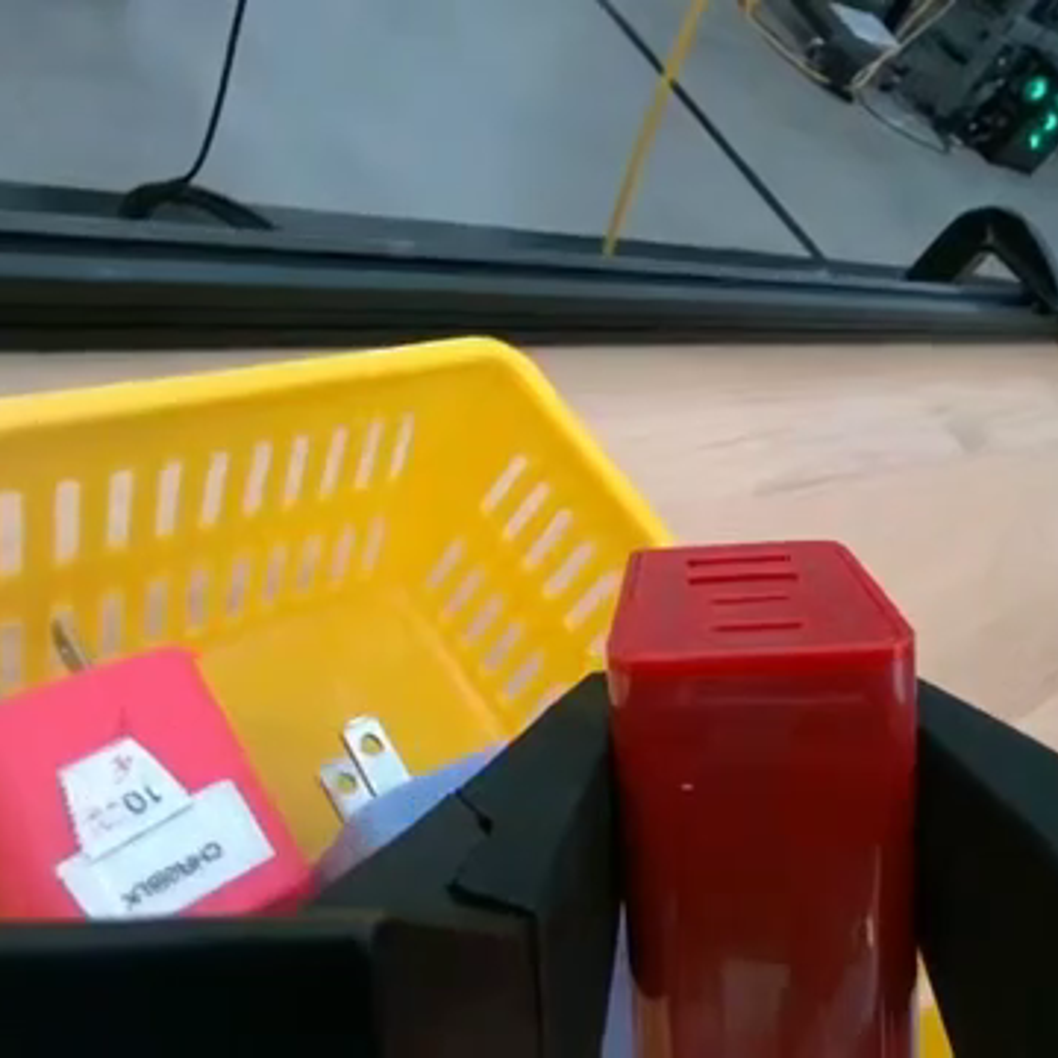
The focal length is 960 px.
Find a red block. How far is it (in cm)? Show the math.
Position in the image: (759, 721)
Opposite edges: (621, 799), (915, 799)
Apparent size = 915 - 621 = 294 px
Physical size ≈ 2.6 cm
Distance from the camera = focal length · physical size / apparent size = 960 · 2.6 / 294 = 8.5 cm
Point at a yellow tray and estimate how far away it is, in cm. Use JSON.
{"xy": [66, 483], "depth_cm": 13.3}
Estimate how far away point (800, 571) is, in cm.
10.5
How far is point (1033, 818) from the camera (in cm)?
6.9
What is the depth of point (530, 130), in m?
2.229
